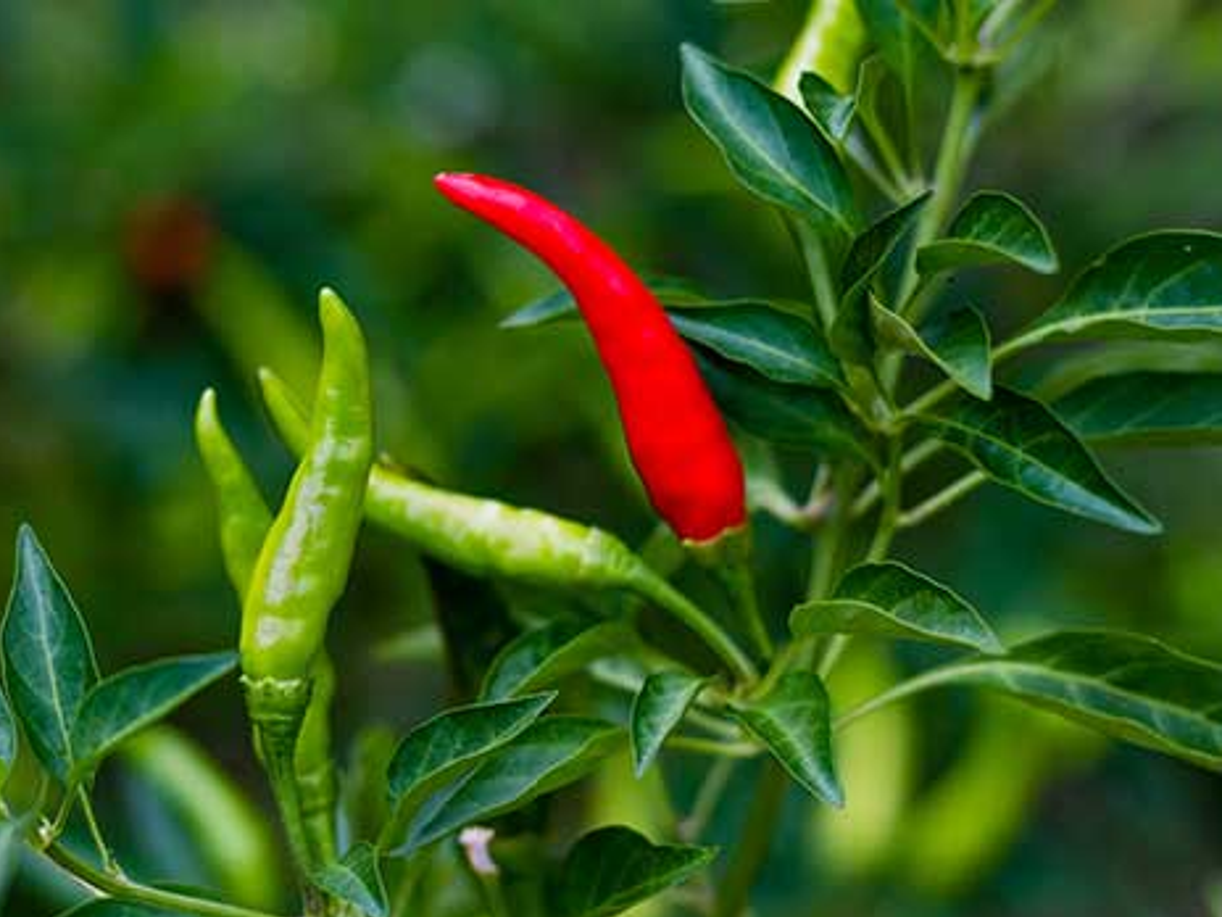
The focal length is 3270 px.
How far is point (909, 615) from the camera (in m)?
0.383
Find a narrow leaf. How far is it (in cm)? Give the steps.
Location: (46, 654)
Edges: (30, 528), (61, 781)
Size in the image = √((61 − 30)² + (781 − 528)²) = 255 px
Actual size ≈ 3.1 cm
Distance = focal length × actual size ÷ size in the image = 3270 × 3.1 ÷ 255 = 39.8 cm
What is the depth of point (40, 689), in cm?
39.2
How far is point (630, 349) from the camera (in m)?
0.403
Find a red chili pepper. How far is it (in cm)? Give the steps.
Location: (630, 359)
Edges: (488, 177), (738, 523)
Size in the image = √((738 − 488)² + (523 − 177)²) = 427 px
Actual size ≈ 5.3 cm
Distance = focal length × actual size ÷ size in the image = 3270 × 5.3 ÷ 427 = 40.6 cm
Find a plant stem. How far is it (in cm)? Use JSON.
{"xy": [172, 899], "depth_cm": 38.5}
